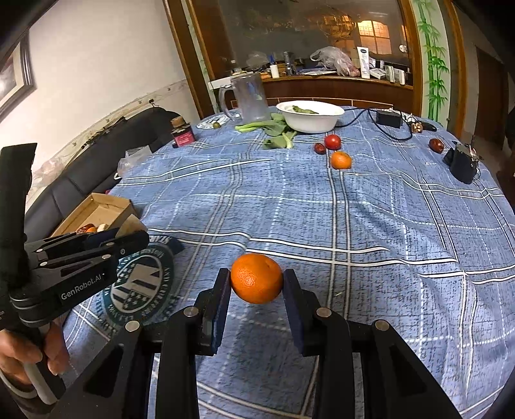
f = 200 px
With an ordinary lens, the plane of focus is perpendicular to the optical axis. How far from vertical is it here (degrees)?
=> 41 degrees
